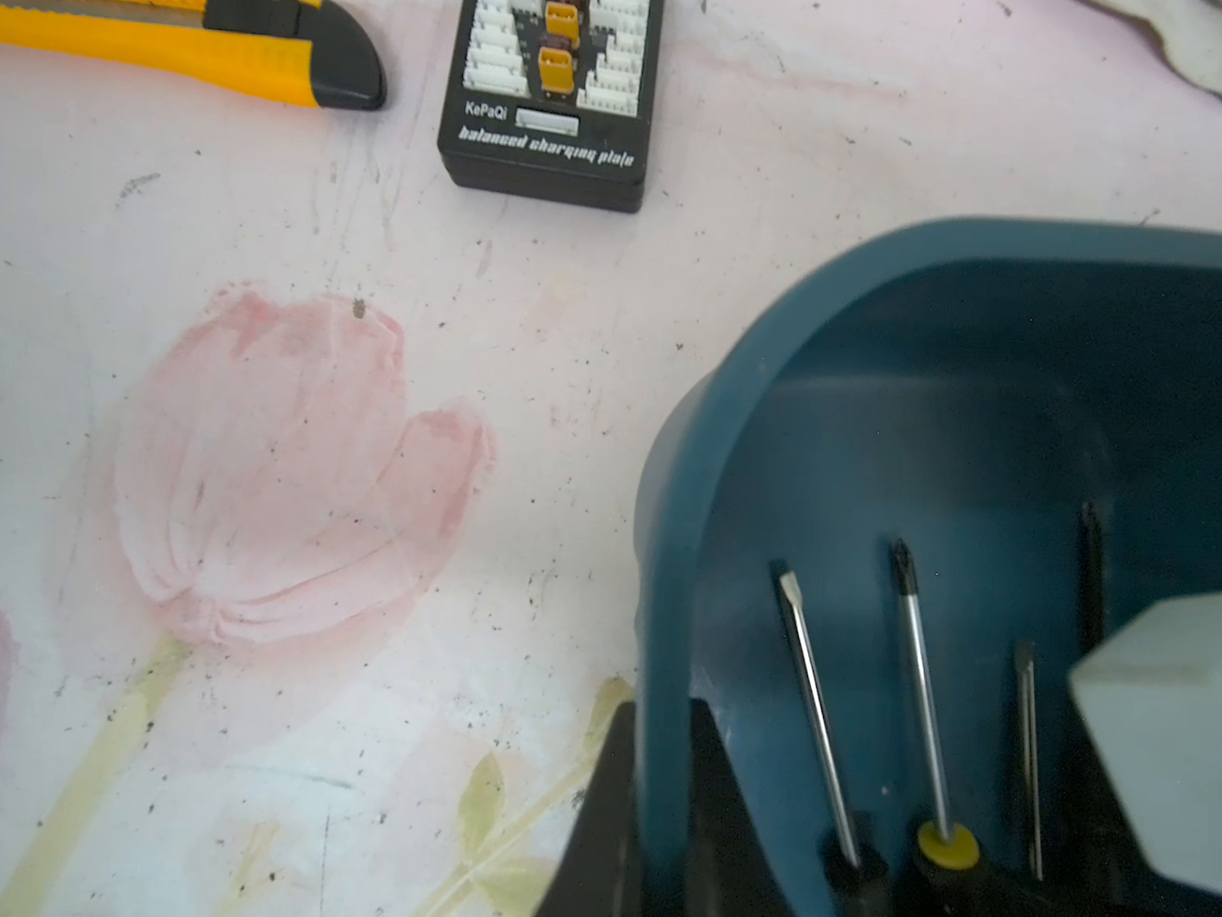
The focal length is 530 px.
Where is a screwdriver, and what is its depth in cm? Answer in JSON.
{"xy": [949, 848], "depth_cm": 14.7}
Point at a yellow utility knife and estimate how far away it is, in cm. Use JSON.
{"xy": [160, 38], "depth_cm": 17.0}
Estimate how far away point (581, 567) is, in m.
0.168
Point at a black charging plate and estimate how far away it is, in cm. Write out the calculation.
Position in the image: (549, 136)
Opposite edges: (450, 71), (655, 93)
Apparent size = √((655 - 450)² + (93 - 71)²) = 206 px
Physical size ≈ 6.7 cm
Depth = focal length · physical size / apparent size = 530 · 6.7 / 206 = 17.2 cm
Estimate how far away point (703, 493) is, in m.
0.070
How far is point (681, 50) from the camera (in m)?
0.199
